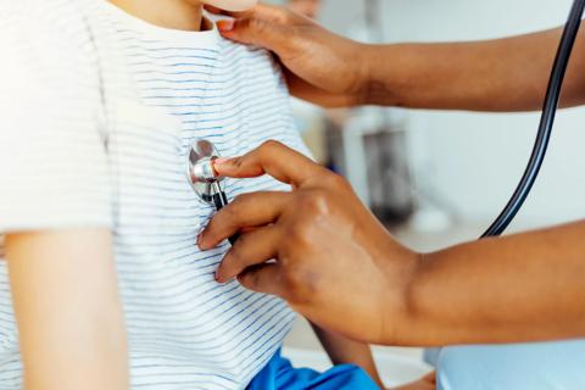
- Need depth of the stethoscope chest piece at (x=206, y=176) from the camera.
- 70.8 cm
